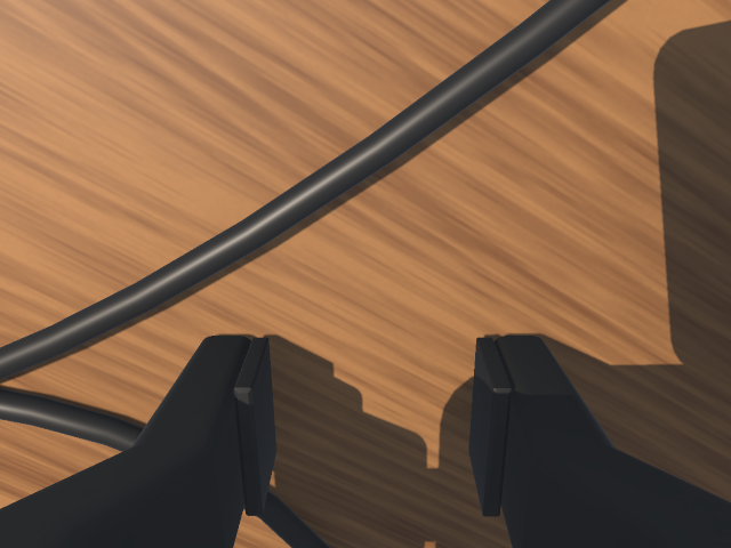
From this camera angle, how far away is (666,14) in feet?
0.256

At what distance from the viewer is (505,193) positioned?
3.42 inches

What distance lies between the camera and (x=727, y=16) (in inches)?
3.08

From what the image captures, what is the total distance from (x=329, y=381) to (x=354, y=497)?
0.92 inches

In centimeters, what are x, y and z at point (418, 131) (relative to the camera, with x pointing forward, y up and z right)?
(7.9, 1.8, 0.7)

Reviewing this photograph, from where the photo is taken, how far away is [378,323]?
0.095 m

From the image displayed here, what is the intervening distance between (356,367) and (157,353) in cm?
3.1

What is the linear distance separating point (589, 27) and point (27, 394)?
0.315ft

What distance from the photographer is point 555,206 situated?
0.088 meters

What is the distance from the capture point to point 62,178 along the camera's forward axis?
8.6 cm

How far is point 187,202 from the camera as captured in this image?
0.087 m

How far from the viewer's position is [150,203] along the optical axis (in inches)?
3.43

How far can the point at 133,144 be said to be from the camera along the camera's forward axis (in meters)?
0.084

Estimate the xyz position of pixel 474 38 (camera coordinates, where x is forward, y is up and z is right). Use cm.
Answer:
(7.9, 2.9, 1.4)

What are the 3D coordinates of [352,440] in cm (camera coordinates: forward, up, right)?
(10.3, -2.7, -0.2)

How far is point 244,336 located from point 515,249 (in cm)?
4.2
